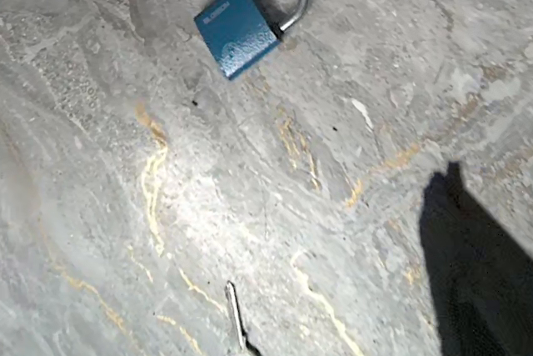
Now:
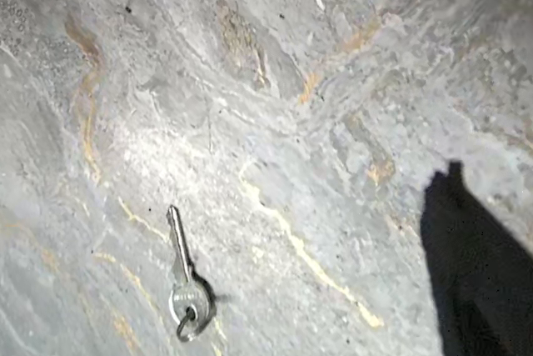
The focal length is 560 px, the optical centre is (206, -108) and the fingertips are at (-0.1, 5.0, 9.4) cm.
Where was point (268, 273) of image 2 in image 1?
[313, 348]
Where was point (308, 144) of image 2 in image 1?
[353, 243]
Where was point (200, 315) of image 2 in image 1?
out of view
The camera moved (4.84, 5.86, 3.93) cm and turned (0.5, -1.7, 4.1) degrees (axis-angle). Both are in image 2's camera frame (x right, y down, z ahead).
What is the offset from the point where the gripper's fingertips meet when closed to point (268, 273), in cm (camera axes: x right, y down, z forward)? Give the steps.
Match in image 1: (313, 348)
Lens distortion: small
With the camera's turn undone = (313, 348) rotated by (-0.5, 1.7, -4.1) degrees = (364, 350)
Parallax in x = 364 - 268 = 96 px
Pixels from centre = 364 - 206 = 158 px
Depth = (focal length * move right - pixels from centre * move ahead) / parallax = (560 * 4.84 - 158 * 3.93) / 96 = (2710.4 - 620.94) / 96 = 2089.46 / 96 = 21.8 cm
Right of the camera ≈ 2.5 cm
Down from the camera ≈ 13.9 cm
From the fingertips = (right, down, depth) - fingertips = (2.5, 13.9, 21.8) - (-0.1, 5.0, 9.4) = (2.6, 8.9, 12.4) cm
Between the fingers? no
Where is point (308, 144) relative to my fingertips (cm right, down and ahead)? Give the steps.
Match in image 1: (353, 243)
Lens distortion: small, but non-square pixels can throw off triangulation
Depth ≈ 22.5 cm
Right of the camera ≈ 4.1 cm
Down from the camera ≈ 9.5 cm
From the fingertips = (right, down, depth) - fingertips = (4.1, 9.5, 22.5) - (-0.1, 5.0, 9.4) = (4.2, 4.5, 13.1) cm
Between the fingers? no
